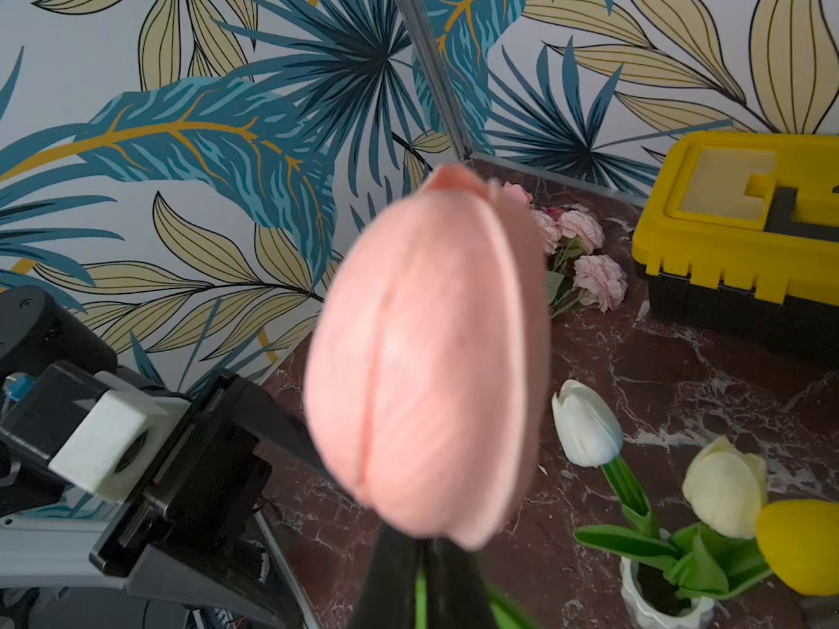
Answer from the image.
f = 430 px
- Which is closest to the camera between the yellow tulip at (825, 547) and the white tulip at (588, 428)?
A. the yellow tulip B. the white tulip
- A.
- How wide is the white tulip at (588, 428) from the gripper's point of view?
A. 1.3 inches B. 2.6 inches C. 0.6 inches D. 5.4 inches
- A.
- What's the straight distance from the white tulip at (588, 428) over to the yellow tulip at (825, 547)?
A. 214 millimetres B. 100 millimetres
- B.
